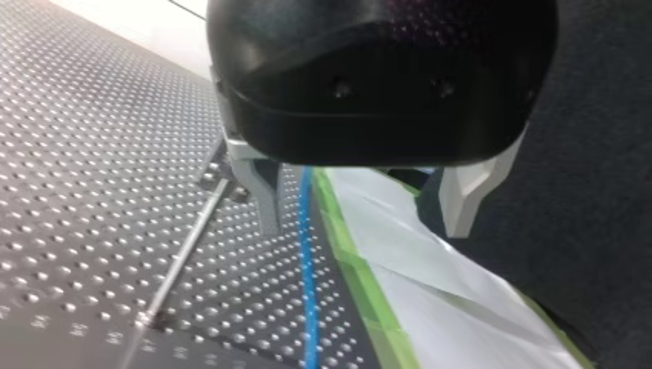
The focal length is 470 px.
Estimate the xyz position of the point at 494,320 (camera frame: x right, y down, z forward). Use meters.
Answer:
(0.227, 0.170, 0.654)

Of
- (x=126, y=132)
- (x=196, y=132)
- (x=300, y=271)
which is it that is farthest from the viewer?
(x=196, y=132)

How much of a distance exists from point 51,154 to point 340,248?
30.9 cm

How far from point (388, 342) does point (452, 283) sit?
26.9 cm

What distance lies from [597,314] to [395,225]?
35.1cm

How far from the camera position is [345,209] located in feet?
2.240

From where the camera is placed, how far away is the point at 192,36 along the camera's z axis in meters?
1.231

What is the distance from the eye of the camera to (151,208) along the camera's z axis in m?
0.413

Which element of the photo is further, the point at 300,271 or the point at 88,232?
the point at 300,271

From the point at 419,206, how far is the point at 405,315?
49.2cm

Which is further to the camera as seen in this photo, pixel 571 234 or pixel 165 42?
pixel 165 42

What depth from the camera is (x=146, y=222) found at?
1.280ft

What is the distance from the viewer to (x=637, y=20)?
2.441 ft

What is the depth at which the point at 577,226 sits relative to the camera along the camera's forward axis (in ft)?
2.640

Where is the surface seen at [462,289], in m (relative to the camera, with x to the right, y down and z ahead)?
(0.189, 0.131, 0.676)

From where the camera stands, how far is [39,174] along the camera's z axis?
1.207ft

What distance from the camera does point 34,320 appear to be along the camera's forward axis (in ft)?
0.843
